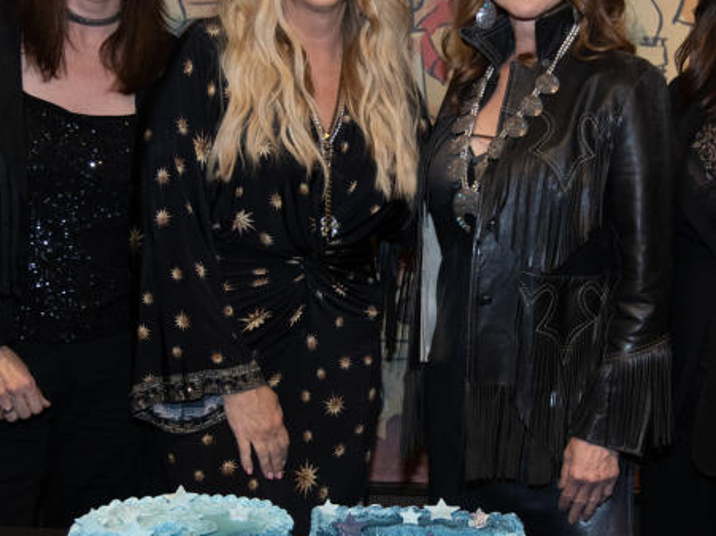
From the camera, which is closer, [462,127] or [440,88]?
[462,127]

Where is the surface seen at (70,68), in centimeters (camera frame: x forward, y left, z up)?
(234, 59, 41)

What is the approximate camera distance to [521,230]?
2.00m

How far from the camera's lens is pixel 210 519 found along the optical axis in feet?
4.83

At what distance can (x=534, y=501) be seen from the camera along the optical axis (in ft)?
6.94

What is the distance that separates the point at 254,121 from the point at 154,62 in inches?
12.9

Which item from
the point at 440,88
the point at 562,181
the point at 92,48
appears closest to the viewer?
the point at 562,181

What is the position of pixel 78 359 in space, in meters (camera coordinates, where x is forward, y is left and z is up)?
(2.29, 0.57, -0.19)

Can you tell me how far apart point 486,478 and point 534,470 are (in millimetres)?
91

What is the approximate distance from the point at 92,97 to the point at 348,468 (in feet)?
3.05

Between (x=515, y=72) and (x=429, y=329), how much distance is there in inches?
21.1

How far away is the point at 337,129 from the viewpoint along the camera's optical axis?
224 centimetres

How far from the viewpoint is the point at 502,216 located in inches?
79.1

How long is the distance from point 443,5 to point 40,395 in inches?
59.2

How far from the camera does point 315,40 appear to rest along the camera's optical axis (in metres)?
2.32

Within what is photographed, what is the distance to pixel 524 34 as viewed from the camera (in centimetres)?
215

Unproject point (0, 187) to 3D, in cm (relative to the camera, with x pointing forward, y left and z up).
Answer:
(223, 70, 16)

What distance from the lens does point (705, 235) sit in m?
2.04

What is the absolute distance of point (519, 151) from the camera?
2025 mm

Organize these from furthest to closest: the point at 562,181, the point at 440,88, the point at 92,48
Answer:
the point at 440,88 > the point at 92,48 > the point at 562,181

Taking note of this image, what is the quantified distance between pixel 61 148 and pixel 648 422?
1.27 m

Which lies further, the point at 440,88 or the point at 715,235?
the point at 440,88

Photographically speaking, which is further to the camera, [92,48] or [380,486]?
[380,486]
